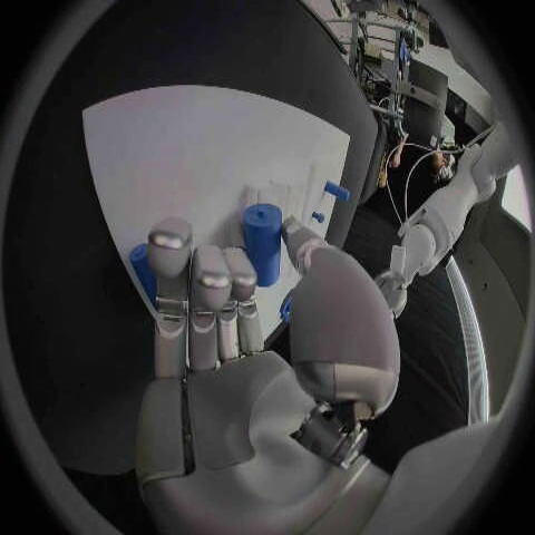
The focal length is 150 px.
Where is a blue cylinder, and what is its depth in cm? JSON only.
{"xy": [138, 256], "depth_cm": 7.3}
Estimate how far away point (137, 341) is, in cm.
10.8
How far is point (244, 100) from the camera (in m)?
0.09
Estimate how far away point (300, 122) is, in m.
0.14
